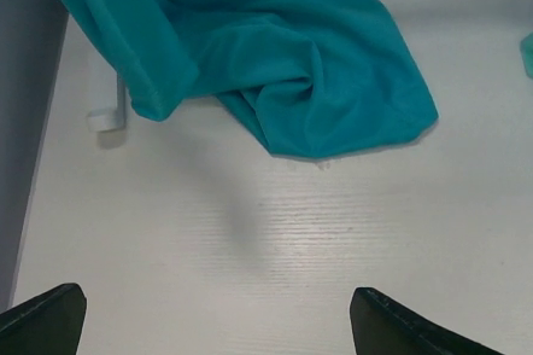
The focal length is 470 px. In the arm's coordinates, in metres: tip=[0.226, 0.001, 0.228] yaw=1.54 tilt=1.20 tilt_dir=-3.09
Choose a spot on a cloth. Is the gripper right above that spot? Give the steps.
Cloth: pixel (242, 23)
Going straight down, the gripper lands at: (284, 352)
Error right in the image: about -0.025 m
Error up in the image: about 0.281 m
Image right, in the arm's axes = (cos(yaw), sin(yaw)) = (cos(1.54), sin(1.54)) = (0.031, 1.000)
Image up, in the arm's axes = (-sin(yaw), cos(yaw)) = (-1.000, 0.031)
Move = error right * image right + error up * image up = -0.025 * (0.031, 1.000) + 0.281 * (-1.000, 0.031) = (-0.282, -0.016) m
Goal = tip + move = (0.226, 0.001) + (-0.282, -0.016) = (-0.056, -0.015) m
Length of the move = sqrt((-0.282)^2 + (-0.016)^2) = 0.282 m
Lined up (within 0.02 m)? 0.282 >= 0.02, so no
